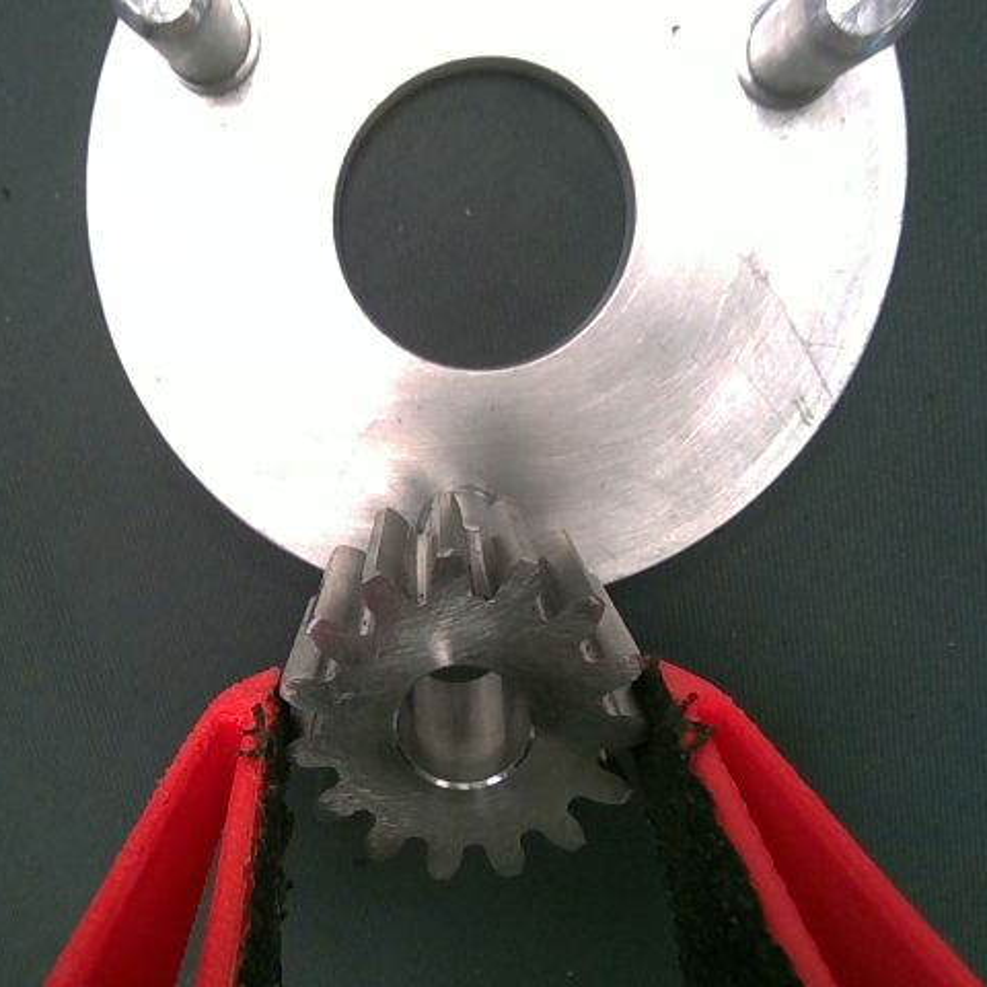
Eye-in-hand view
in camera coordinates (x right, y down, z forward), what is the position of the gear? use cm.
(0.8, 1.3, 8.3)

Locate the disc in 3D relative to the camera. Output x, y, z in cm, where the axes are x right, y down, z forward.
(4.2, -1.2, 13.8)

